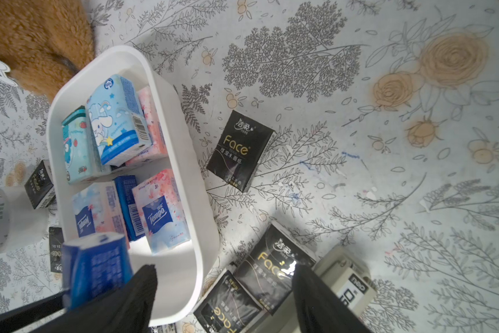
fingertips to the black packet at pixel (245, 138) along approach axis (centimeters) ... 11.2
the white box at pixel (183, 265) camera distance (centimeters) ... 22.7
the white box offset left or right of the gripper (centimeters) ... 4.9 left
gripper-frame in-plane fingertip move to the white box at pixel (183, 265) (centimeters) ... 4.9 left and 11.1 down
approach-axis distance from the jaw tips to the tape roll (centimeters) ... 16.4
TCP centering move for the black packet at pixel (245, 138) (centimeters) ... 1.8 right and 2.6 up
